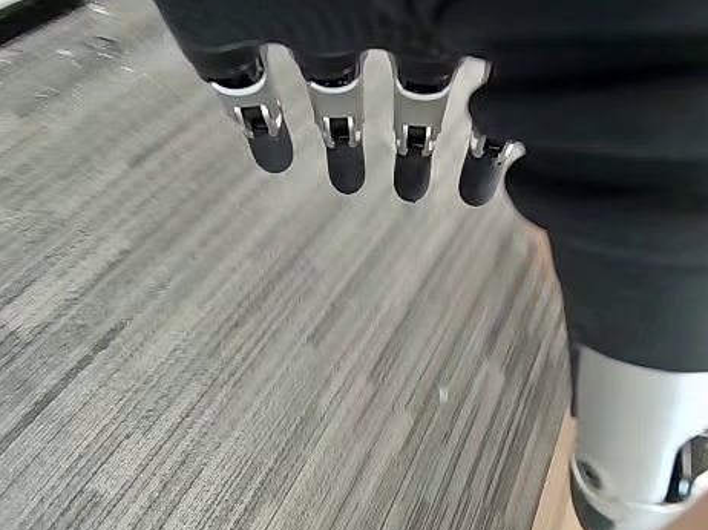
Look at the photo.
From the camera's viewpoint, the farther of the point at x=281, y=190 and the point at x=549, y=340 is the point at x=549, y=340.
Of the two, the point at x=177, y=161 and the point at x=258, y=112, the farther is the point at x=177, y=161.
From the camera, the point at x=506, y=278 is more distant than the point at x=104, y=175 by 44.9 centimetres.
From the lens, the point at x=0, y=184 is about 55.8 centimetres away.
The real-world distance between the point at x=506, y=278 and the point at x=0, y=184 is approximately 90.3 centimetres.
